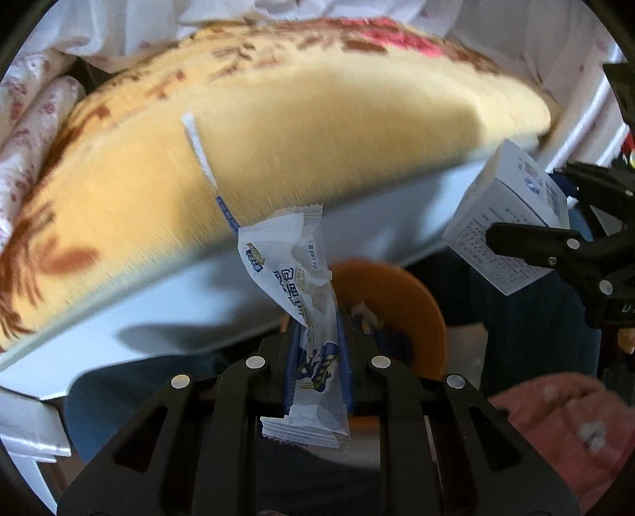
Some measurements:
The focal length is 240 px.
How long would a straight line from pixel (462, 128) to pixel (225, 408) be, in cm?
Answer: 25.3
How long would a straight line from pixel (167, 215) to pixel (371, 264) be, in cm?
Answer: 29.1
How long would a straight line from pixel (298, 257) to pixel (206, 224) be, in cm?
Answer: 6.5
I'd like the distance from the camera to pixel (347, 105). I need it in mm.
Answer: 148
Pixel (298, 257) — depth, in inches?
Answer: 4.4
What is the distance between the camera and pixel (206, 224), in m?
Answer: 0.134
